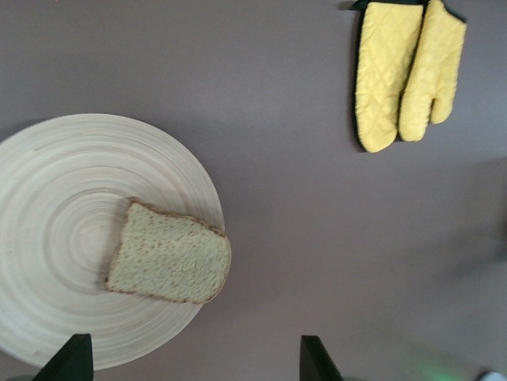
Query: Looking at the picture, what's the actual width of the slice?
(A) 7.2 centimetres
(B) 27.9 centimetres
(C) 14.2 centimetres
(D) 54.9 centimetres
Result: C
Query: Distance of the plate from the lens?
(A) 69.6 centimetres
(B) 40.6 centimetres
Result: B
